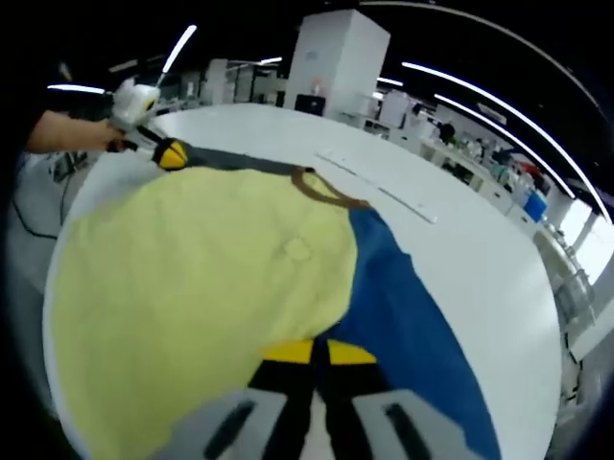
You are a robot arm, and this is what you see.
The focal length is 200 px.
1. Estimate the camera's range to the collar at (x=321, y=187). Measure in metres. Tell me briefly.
The collar at (x=321, y=187) lies at roughly 0.292 m from the camera.
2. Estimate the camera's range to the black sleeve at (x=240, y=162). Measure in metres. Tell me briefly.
The black sleeve at (x=240, y=162) lies at roughly 0.327 m from the camera.
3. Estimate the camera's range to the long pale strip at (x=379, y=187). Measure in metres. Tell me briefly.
The long pale strip at (x=379, y=187) lies at roughly 0.354 m from the camera.
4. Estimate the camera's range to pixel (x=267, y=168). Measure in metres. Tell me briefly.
Pixel (x=267, y=168) lies at roughly 0.320 m from the camera.
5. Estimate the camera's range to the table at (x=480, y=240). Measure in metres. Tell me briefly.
The table at (x=480, y=240) lies at roughly 0.305 m from the camera.
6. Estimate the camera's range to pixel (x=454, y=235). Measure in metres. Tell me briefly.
Pixel (x=454, y=235) lies at roughly 0.288 m from the camera.
